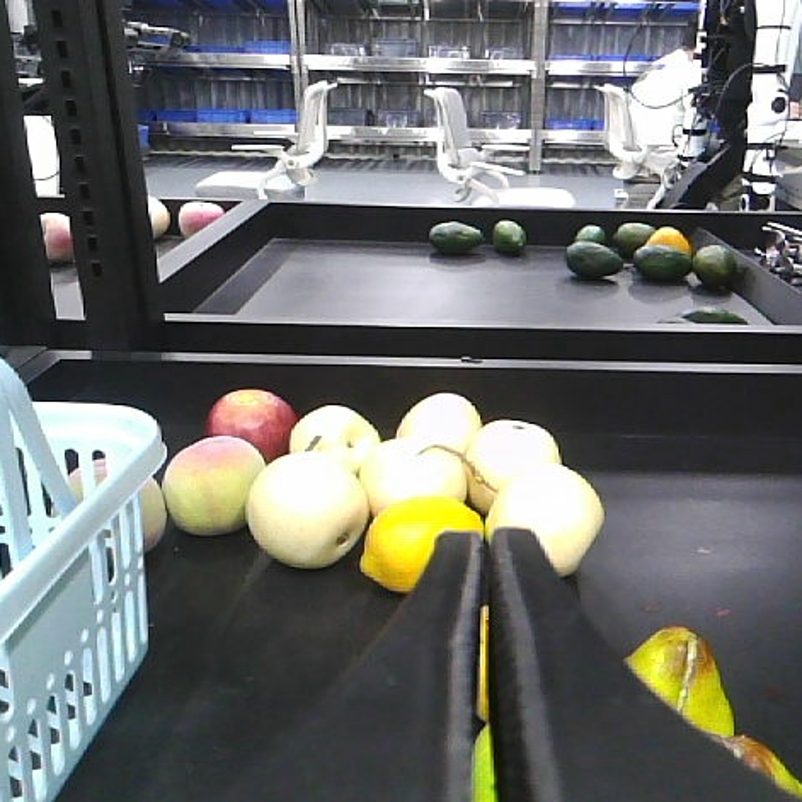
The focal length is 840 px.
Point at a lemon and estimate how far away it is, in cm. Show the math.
Pixel: (401, 540)
Edge pixels: (366, 574), (458, 500)
Apparent size = sqrt((458 - 366)^2 + (574 - 500)^2) = 118 px
Real size ≈ 8.0 cm
Distance = focal length * real size / apparent size = 840 * 8.0 / 118 = 56.9 cm
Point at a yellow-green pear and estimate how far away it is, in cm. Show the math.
Pixel: (673, 663)
Edge pixels: (650, 637), (733, 720)
Apparent size = sqrt((733 - 650)^2 + (720 - 637)^2) = 117 px
Real size ≈ 5.9 cm
Distance = focal length * real size / apparent size = 840 * 5.9 / 117 = 42.4 cm
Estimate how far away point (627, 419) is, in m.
0.830
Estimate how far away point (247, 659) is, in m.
0.522
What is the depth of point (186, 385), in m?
0.820
